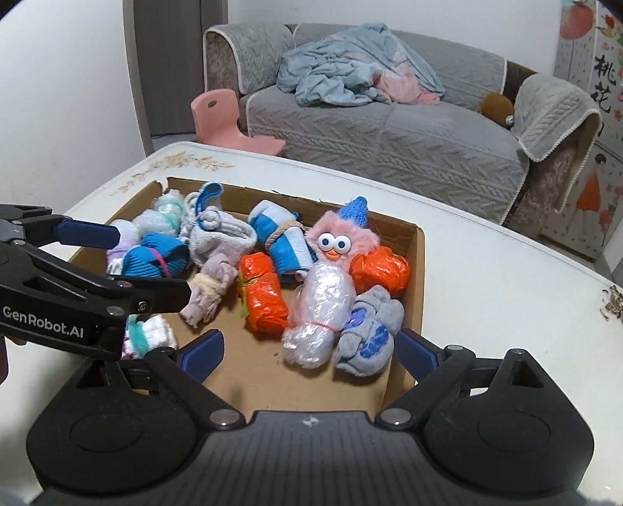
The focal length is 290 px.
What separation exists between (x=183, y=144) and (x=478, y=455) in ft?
2.13

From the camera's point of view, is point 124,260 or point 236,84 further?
point 236,84

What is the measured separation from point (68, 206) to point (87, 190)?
124mm

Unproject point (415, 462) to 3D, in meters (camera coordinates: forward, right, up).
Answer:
(0.039, 0.018, -0.034)

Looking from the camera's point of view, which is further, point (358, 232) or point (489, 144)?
point (489, 144)

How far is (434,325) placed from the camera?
0.25m

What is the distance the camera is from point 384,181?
107.9 centimetres

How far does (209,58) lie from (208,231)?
48.00 inches

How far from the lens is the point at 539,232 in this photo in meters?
0.93

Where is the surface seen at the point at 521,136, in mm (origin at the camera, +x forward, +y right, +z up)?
(765, 776, 474)

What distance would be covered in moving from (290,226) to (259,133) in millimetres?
1058

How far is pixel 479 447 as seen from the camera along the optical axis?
0.04 m

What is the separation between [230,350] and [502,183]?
1063 millimetres

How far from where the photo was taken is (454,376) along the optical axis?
0.245ft

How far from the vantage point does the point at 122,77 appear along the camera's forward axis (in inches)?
37.18

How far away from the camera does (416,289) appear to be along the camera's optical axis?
21.0cm

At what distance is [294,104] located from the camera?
1.04 meters

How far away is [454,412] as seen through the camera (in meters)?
0.05

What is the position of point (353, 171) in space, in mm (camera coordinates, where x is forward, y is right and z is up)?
(1101, 179, 378)

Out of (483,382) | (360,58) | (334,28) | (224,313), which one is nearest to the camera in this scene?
(483,382)

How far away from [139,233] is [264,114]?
3.312 feet

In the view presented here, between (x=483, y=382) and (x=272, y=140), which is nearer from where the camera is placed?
(x=483, y=382)

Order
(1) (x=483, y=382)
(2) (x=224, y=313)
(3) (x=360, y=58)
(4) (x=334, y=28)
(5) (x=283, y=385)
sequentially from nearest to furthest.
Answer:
(1) (x=483, y=382) < (5) (x=283, y=385) < (2) (x=224, y=313) < (3) (x=360, y=58) < (4) (x=334, y=28)
